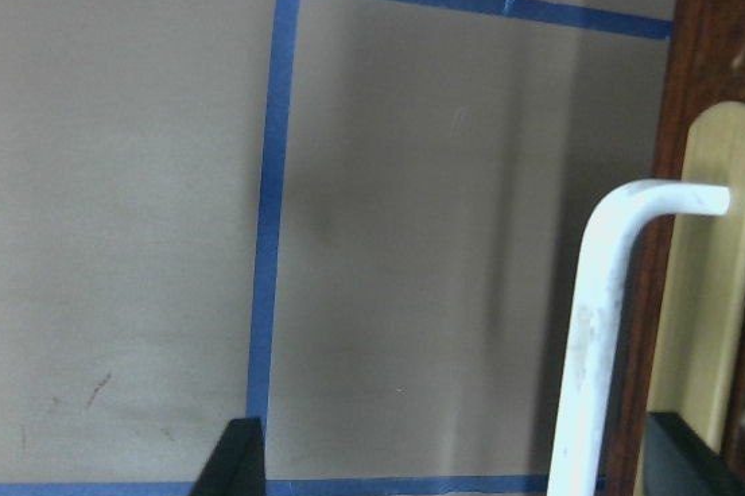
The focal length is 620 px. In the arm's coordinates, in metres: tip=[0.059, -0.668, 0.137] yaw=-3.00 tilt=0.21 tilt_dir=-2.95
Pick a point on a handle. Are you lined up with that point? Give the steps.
Handle: at (598, 351)
Spot straight below the gripper: (366, 297)
Error right in the image ≈ 0.035 m
Error up in the image ≈ 0.021 m, ignoring height (the point only appears below the landing spot because of the viewpoint)
Image right, in the arm's axes = (cos(yaw), sin(yaw)) = (cos(-3.00), sin(-3.00)) = (-0.990, -0.141)
Image up, in the arm's axes = (-sin(yaw), cos(yaw)) = (0.141, -0.990)
Move = error right · image right + error up · image up = 0.035 · (-0.990, -0.141) + 0.021 · (0.141, -0.990) = (-0.032, -0.026) m
New position = tip + move = (0.059, -0.668) + (-0.032, -0.026) = (0.027, -0.694) m
Length of the move = √((-0.032)² + (-0.026)²) = 0.041 m
Lined up (within 0.02 m)? 0.041 ≥ 0.02, so no
